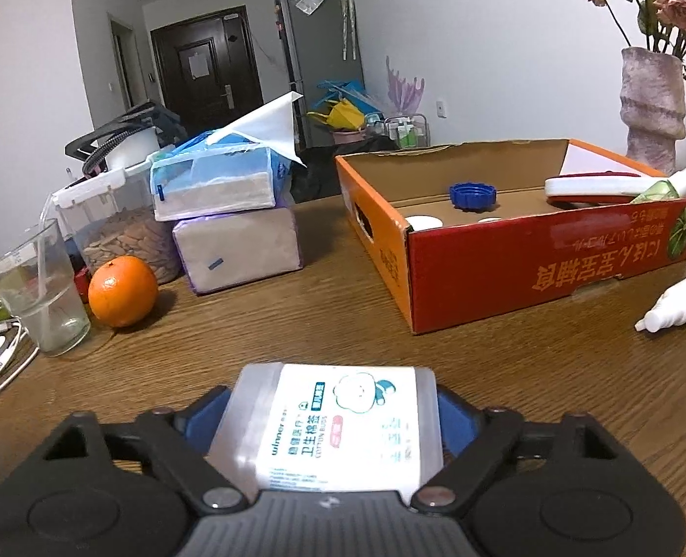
**Question:** I'm trying to tell which is farther from the camera, the cardboard box @ 519,268 or point 353,175.
**Answer:** point 353,175

**Question:** I'm trying to tell which is farther from the camera, the cotton-bud box @ 333,427 or point 349,331.
**Answer:** point 349,331

**Question:** I'm trying to tell which is farther from the camera, point 245,468 or point 140,315.
**Answer:** point 140,315

**Question:** I'm trying to tell which is farther from the camera, point 517,151 or point 315,340.
**Answer:** point 517,151

